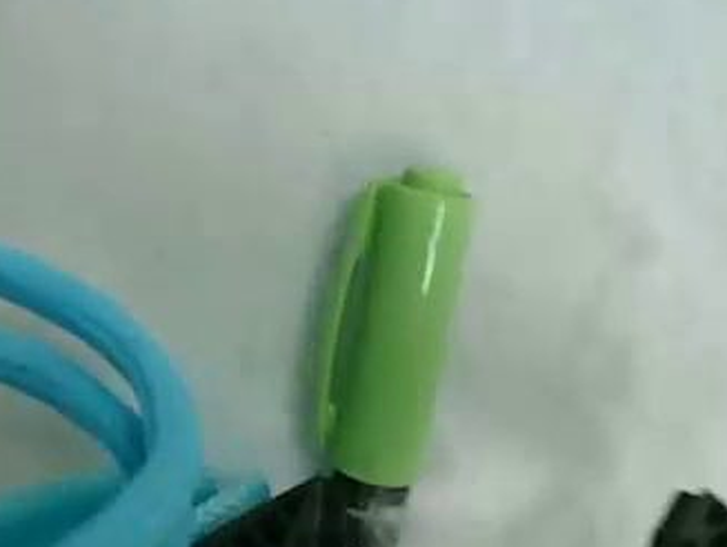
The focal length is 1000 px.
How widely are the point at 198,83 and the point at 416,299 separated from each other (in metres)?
0.042

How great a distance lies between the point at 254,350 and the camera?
14.5 cm

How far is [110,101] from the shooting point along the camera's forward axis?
0.466 feet

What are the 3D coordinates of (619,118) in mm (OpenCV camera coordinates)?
(34, -20, 133)

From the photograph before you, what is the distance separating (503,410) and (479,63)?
0.157ft

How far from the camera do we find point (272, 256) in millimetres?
142

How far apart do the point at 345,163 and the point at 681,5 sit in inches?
1.87

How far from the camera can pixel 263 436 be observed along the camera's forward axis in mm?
147

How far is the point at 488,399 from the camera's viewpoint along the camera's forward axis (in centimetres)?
14.2

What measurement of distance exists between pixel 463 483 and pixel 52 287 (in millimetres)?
63

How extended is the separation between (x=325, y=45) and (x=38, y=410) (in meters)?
0.068

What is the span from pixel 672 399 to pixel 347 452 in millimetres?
46

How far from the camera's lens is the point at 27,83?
14.3cm

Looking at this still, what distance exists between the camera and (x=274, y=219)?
142mm

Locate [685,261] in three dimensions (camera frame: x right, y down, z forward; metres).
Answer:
(0.044, -0.002, 0.135)

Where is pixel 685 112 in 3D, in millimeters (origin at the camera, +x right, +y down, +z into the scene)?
(42, -21, 132)

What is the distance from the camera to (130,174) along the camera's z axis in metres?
0.143

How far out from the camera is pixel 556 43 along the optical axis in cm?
13.3
